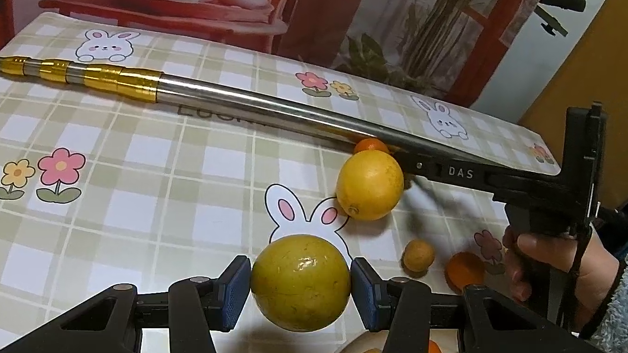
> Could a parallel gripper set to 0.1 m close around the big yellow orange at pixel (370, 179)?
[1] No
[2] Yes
[2]
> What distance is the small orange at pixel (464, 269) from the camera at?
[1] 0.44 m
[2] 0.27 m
[2]
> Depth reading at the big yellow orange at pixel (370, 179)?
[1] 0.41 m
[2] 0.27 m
[2]
